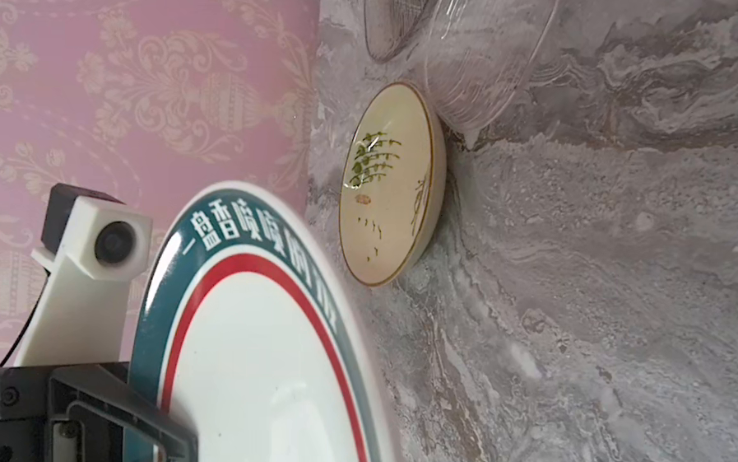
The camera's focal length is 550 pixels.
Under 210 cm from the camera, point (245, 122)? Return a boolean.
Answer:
true
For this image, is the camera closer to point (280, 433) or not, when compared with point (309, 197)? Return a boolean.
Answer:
true
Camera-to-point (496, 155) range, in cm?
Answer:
44.7 cm, roughly.
